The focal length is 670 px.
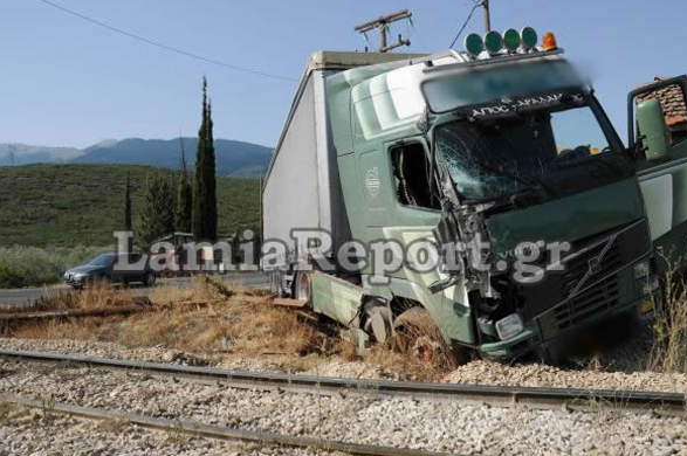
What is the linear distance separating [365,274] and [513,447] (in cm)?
404

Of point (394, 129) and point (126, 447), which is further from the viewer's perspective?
point (394, 129)

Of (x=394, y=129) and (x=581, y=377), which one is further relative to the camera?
(x=394, y=129)

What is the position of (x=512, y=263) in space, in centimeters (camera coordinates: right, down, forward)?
(161, 34, 641)

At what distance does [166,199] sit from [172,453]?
4592cm

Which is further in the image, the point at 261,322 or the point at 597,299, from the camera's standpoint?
the point at 261,322

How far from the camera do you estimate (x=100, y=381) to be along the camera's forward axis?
27.3 feet

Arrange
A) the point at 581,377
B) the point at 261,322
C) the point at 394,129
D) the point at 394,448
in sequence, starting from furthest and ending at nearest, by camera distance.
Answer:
the point at 261,322 > the point at 394,129 > the point at 581,377 > the point at 394,448

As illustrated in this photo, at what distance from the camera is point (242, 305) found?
567 inches

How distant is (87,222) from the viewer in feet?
219

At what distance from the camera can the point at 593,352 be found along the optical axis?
6.89 metres

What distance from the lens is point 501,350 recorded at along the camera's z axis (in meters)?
6.41

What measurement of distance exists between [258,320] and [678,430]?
848 cm

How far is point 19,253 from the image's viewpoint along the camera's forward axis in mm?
35439

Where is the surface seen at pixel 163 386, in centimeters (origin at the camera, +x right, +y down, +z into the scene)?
(-212, 187, 791)

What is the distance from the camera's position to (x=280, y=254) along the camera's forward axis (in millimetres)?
13062

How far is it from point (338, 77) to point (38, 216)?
214ft

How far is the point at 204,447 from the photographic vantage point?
18.3ft

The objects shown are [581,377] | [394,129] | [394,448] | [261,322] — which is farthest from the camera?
[261,322]

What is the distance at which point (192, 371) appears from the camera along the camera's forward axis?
8140 millimetres

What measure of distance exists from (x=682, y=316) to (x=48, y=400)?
21.2 ft

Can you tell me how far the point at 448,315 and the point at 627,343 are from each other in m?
1.93

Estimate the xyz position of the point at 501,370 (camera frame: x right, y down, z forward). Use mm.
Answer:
(1567, 1410, 6676)
